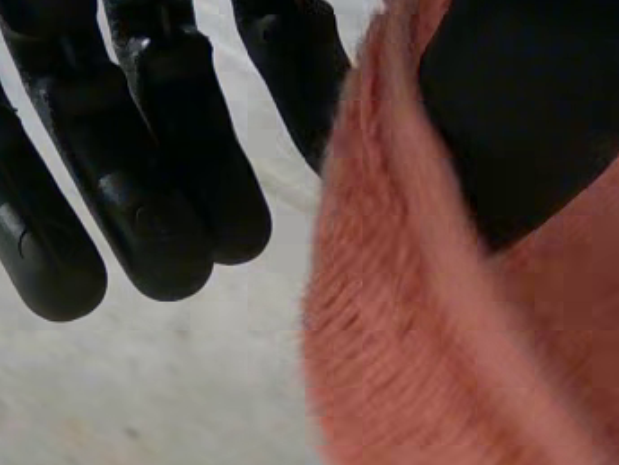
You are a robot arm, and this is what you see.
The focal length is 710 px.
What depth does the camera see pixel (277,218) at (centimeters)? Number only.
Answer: 67.9
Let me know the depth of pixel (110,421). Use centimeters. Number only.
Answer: 61.6
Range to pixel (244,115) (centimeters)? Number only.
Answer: 74.7
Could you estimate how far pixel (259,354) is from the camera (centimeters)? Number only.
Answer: 61.6
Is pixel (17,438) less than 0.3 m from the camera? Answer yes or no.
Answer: no
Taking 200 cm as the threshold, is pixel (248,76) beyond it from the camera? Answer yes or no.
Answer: no
